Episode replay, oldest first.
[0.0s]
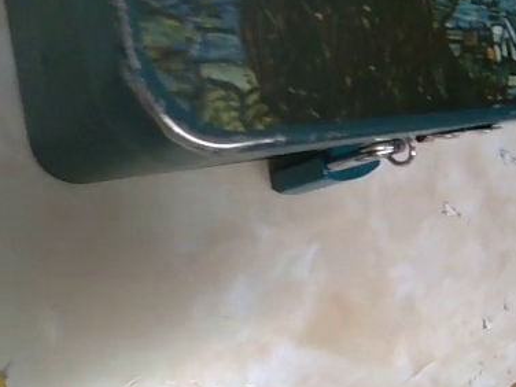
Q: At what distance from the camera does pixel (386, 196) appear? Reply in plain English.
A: It's 20.6 cm away.
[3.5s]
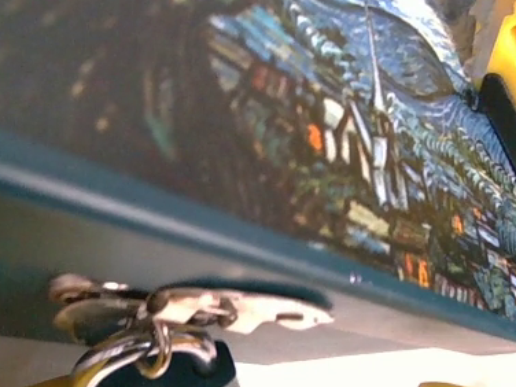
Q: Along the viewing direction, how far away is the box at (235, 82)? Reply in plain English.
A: Depth: 5.0 cm.
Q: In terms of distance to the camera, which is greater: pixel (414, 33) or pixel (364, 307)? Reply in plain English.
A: Pixel (414, 33) sits farther back.
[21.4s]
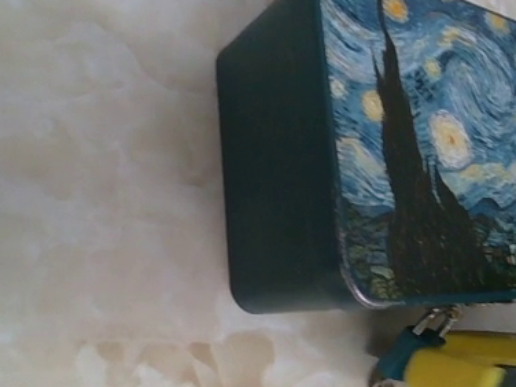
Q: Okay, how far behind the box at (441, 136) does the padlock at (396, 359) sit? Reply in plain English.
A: Looks like 3.2 cm.
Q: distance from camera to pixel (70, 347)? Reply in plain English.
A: Close to 18.5 cm.
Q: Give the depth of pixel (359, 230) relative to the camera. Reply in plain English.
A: I'd estimate 17.1 cm.
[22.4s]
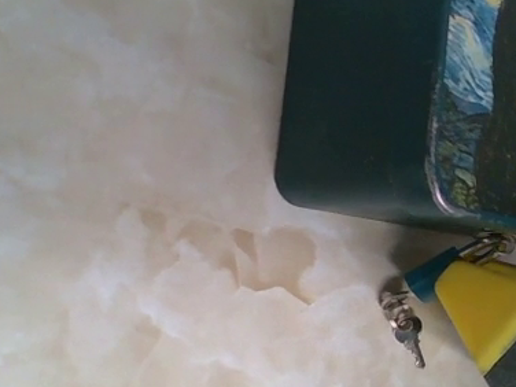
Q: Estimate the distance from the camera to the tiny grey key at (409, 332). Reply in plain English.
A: 24.3 cm or so.
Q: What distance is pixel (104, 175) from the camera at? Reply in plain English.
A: Around 17.0 cm.
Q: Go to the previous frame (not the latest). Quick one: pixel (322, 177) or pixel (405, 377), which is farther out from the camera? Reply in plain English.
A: I think pixel (405, 377).
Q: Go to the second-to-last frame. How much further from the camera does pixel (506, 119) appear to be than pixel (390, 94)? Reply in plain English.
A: My estimate is 3.6 cm.
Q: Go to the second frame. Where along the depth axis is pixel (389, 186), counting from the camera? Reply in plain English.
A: Somewhere near 6.6 cm.
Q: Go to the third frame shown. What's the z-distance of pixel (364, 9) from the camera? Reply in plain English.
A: Depth: 19.8 cm.
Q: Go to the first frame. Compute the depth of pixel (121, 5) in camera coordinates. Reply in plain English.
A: 7.3 cm from the camera.
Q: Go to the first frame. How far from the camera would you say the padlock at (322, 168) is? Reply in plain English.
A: About 15.6 cm from the camera.
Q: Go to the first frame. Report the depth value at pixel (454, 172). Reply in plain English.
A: I'd say 23.1 cm.
